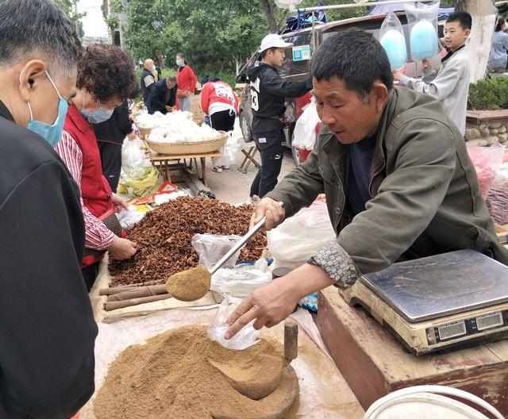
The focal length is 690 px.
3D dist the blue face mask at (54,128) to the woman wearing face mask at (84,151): 0.77 metres
